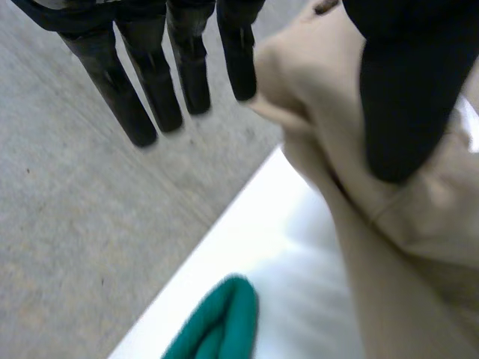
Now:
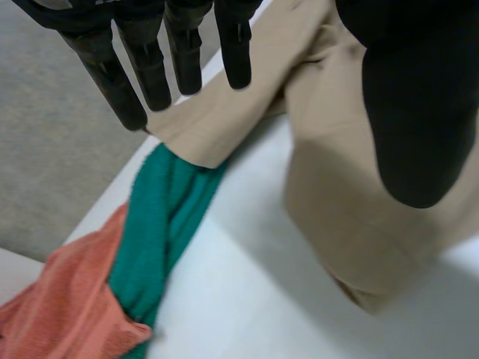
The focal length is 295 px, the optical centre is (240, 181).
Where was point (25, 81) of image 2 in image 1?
[9, 260]
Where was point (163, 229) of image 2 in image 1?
out of view
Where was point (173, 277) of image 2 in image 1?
out of view
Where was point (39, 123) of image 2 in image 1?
[16, 306]
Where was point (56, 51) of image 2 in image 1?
[52, 223]
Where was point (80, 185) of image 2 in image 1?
out of view
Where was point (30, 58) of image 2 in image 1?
[21, 234]
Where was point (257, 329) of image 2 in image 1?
out of view
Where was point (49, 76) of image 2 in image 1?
[39, 251]
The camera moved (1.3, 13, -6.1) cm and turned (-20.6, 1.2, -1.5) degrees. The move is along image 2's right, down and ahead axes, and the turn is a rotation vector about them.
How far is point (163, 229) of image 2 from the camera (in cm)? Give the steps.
Match in image 1: out of view, so can't triangulate
Estimated depth: about 31.0 cm
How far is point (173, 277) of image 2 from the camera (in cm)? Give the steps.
Match in image 1: out of view, so can't triangulate
Estimated depth: about 30.8 cm
